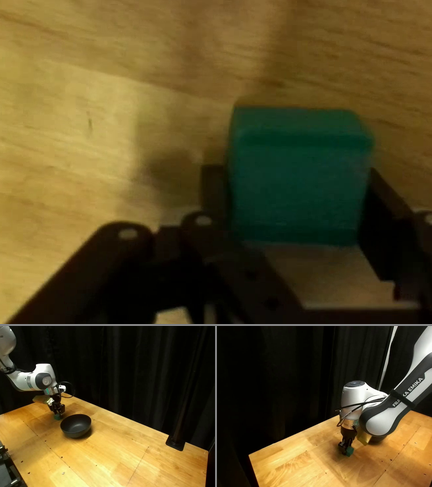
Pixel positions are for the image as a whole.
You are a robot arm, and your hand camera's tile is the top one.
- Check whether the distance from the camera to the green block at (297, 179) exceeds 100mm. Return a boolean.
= True
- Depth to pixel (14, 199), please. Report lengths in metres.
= 0.183
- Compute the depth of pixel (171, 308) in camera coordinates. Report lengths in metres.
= 0.120
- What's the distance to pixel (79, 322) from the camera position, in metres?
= 0.087
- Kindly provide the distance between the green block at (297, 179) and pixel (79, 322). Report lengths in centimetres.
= 7.8
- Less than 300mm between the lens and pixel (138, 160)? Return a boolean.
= True
